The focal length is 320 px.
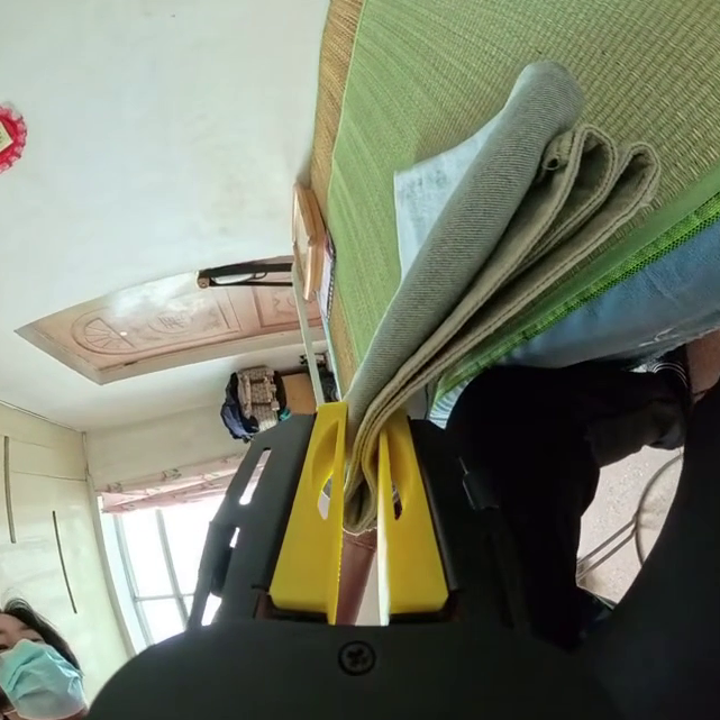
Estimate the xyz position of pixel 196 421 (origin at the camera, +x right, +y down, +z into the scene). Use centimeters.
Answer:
(-225.9, 77.3, 397.5)

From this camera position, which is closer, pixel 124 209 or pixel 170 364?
pixel 124 209

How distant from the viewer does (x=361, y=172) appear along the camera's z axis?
822 mm

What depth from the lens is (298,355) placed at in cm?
351.4

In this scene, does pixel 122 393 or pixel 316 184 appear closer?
pixel 316 184

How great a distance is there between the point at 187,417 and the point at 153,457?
768 mm

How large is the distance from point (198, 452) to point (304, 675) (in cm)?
455.3

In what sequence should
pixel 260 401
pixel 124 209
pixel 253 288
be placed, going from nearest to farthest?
pixel 124 209
pixel 253 288
pixel 260 401

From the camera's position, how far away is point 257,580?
0.06 metres

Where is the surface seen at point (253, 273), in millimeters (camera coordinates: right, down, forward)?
(-693, -584, 2020)

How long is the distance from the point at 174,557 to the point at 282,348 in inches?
140.83

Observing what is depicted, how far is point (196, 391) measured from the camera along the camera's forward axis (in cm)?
364.7

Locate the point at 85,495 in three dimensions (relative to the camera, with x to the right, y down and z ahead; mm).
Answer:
(-4131, 1797, 3383)

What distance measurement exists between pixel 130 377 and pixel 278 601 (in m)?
3.66

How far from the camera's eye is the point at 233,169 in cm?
127.5

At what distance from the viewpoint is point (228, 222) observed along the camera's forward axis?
5.168 feet

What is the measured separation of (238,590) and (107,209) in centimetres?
181.0

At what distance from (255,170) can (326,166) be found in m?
0.41

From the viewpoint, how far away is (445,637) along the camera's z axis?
0.131 feet

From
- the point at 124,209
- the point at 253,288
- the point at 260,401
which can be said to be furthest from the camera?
the point at 260,401

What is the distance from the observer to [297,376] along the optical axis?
3.66 meters

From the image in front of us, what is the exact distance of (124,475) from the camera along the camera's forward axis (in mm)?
3606

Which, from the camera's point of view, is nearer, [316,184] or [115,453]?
[316,184]
